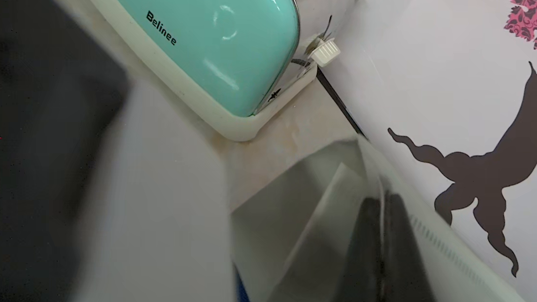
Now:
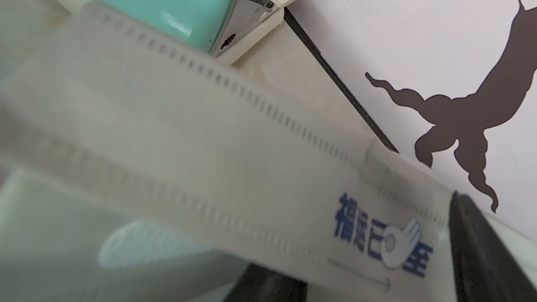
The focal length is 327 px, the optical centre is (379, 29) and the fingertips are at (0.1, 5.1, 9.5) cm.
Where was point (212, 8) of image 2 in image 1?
[266, 67]
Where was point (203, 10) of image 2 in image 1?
[261, 69]
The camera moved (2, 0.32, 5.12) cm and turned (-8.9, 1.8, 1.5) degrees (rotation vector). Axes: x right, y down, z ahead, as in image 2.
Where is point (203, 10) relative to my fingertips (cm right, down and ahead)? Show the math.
Same point in image 1: (261, 69)
Lens distortion: small
Corrected for the turn = (261, 69) rotated by (8.9, -1.8, -1.5) degrees = (251, 21)
Shift in x = 251 - 203 = 48 px
Pixels from centre = 251 - 379 = -128 px
Depth = (focal length * move right - pixels from centre * move ahead) / shift = (327 * 2 - (-128) * 5.12) / 48 = (654 - (-655.36)) / 48 = 1309.36 / 48 = 27.3 cm
Right of the camera = (x - centre x) * depth / focal length = (203 - 379) * 27.3 / 327 = -14.7 cm
Down from the camera = (y - centre y) * depth / focal length = (10 - 29) * 27.3 / 327 = -1.6 cm
From the fingertips = (right, down, depth) - fingertips = (-14.7, -1.6, 27.3) - (0.1, 5.1, 9.5) = (-14.8, -6.7, 17.8) cm
Would closing now pinch that exact spot? no
